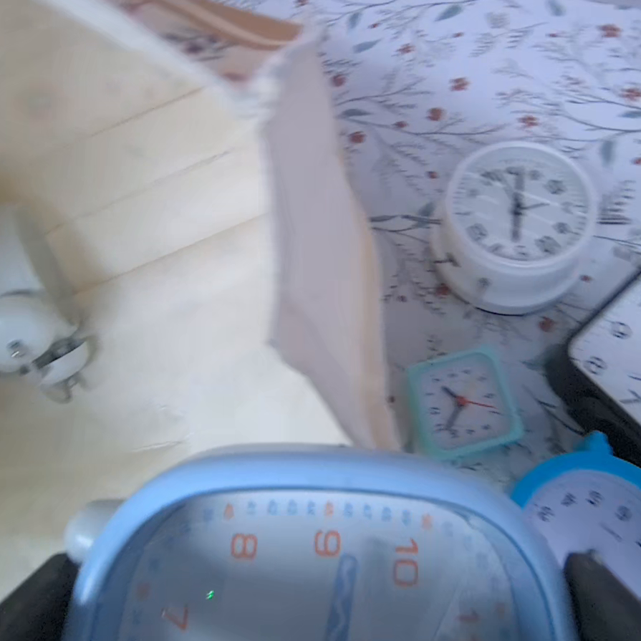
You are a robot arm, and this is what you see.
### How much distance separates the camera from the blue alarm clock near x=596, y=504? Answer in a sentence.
It's 27.4cm away.

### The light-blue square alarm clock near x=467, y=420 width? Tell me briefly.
Something like 6.5cm.

